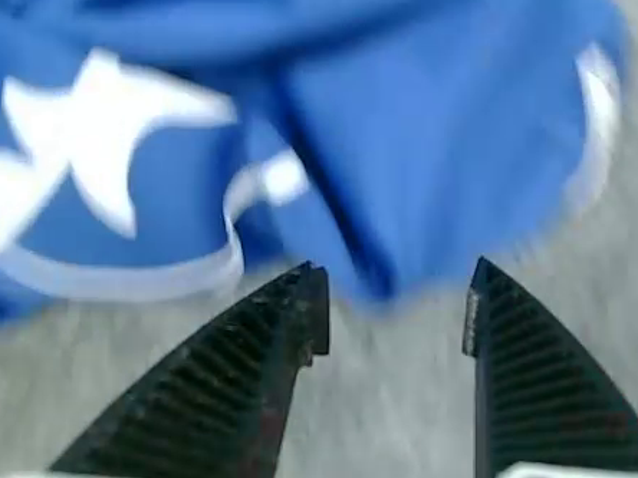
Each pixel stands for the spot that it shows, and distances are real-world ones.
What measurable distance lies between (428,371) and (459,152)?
72 mm

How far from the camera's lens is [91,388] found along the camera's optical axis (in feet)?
0.698

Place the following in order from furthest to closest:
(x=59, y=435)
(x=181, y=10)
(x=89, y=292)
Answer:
(x=59, y=435), (x=89, y=292), (x=181, y=10)

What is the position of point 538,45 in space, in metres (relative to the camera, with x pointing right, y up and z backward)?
(0.056, 0.050, -0.162)

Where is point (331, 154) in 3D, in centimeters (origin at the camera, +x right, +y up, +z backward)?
(0.3, 2.3, -17.6)

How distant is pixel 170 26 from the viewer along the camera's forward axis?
16.2 centimetres

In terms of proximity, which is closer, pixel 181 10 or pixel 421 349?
pixel 181 10

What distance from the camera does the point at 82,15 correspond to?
0.164m

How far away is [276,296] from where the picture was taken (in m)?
0.124

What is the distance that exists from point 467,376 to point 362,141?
0.276ft

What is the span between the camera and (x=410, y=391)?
0.685ft

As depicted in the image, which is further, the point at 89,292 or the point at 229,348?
the point at 89,292

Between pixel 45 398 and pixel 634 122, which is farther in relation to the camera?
pixel 45 398

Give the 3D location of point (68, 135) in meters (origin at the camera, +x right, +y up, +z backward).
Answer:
(-0.066, 0.027, -0.176)

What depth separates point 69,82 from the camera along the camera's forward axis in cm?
17.1

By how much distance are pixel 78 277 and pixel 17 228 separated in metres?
0.021

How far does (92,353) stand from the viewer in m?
0.207

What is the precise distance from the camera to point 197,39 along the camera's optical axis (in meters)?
0.163

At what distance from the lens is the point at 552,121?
0.171m

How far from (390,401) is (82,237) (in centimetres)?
10.5

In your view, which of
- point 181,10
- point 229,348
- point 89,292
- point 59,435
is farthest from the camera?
point 59,435

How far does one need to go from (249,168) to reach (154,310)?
0.176 ft

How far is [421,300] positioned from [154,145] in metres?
0.088
